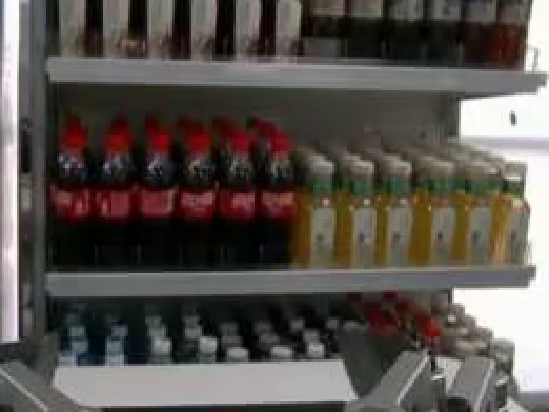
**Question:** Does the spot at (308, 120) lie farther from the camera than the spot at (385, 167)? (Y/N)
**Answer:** Y.

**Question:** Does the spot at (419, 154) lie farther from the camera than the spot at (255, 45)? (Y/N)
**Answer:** Y.

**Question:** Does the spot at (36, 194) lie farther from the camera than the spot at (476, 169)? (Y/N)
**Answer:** N.

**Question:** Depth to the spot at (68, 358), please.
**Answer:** 1.19 m from the camera.

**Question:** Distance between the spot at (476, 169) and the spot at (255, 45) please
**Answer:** Around 0.46 m, point to point.

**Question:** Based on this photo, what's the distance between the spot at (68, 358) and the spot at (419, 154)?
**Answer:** I'd say 0.76 m.

